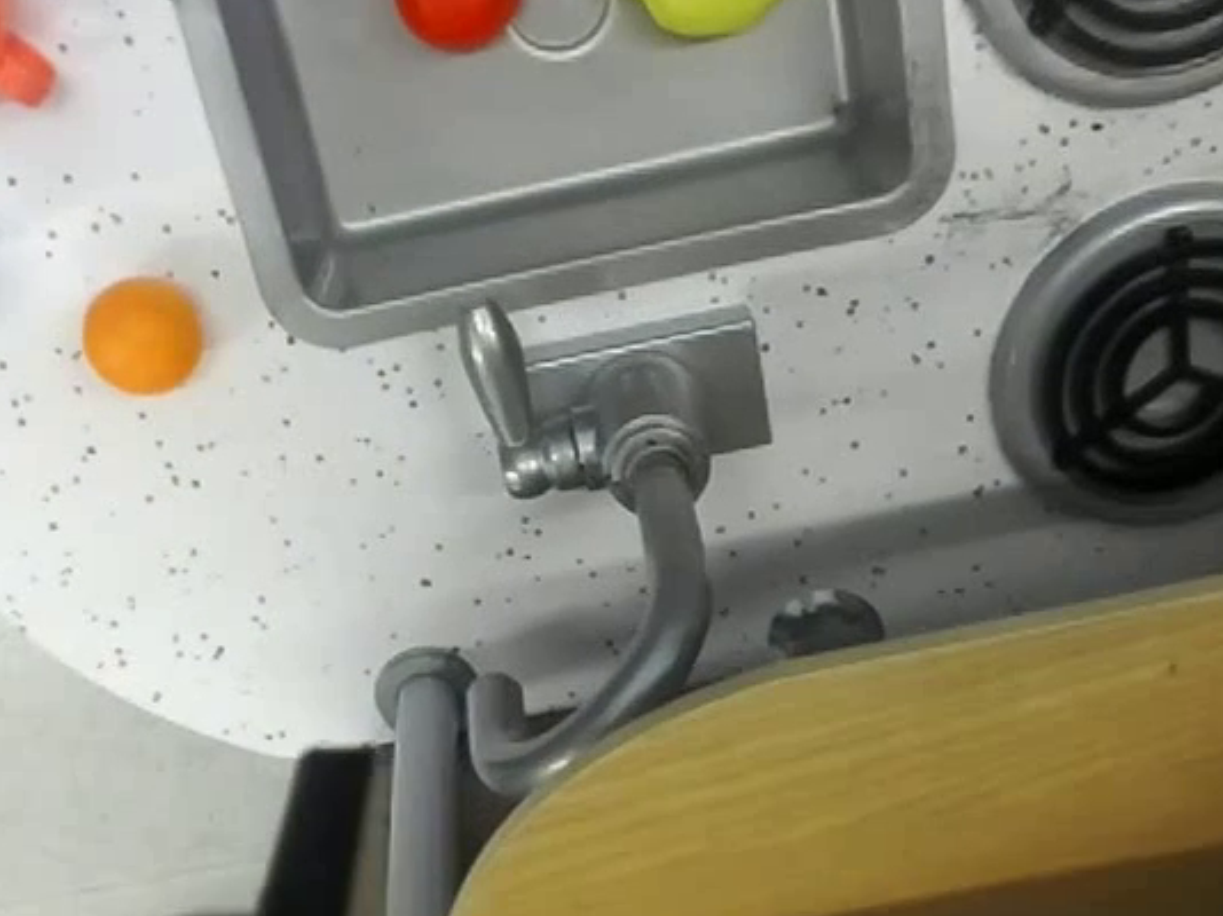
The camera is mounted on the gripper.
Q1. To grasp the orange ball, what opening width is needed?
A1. 1.6 in wide.

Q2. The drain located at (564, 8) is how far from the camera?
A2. Somewhere near 24.4 in.

